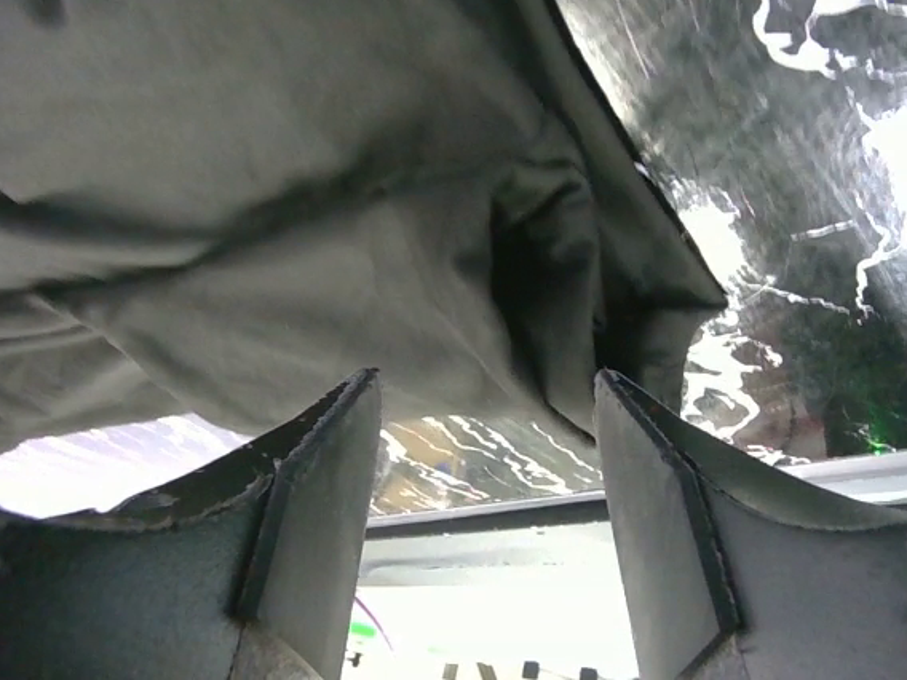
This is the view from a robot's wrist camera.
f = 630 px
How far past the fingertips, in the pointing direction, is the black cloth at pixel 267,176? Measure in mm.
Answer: 65 mm
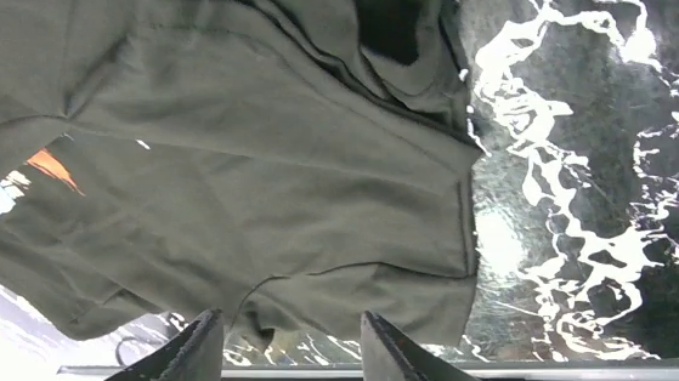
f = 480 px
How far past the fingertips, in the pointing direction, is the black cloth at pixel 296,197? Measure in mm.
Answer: 107 mm
